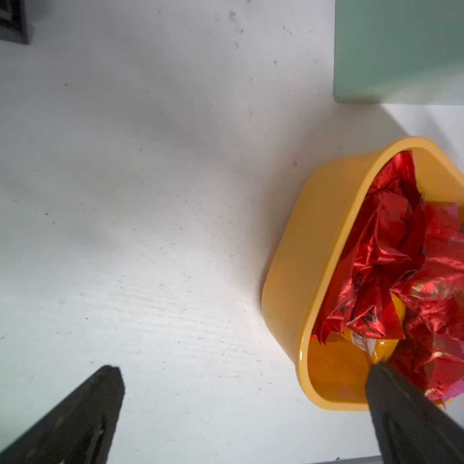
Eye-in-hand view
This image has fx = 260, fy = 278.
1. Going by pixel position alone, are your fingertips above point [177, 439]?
Yes
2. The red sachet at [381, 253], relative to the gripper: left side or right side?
Right
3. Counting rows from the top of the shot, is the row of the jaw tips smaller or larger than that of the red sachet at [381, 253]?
Larger
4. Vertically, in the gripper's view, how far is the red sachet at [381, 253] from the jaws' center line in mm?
18 mm up
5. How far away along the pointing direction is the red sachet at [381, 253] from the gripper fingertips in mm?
50 mm
